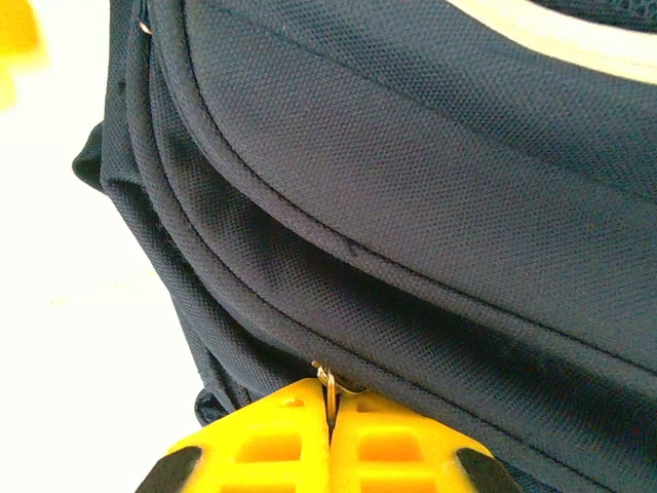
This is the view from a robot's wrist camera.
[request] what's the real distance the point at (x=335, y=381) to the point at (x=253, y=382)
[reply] 2.4 cm.
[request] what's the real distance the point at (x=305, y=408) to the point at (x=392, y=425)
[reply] 1.7 cm.
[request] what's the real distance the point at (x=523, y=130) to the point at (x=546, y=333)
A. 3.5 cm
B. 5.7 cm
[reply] A
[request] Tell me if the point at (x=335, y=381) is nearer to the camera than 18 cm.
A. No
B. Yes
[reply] B
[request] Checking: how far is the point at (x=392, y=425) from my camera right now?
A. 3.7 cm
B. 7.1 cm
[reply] B
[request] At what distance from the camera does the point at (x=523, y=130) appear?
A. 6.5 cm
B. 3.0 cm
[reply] A
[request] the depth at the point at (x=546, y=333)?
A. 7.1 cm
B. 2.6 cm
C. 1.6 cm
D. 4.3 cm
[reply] A
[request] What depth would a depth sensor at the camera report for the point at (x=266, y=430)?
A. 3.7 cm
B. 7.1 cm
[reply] B
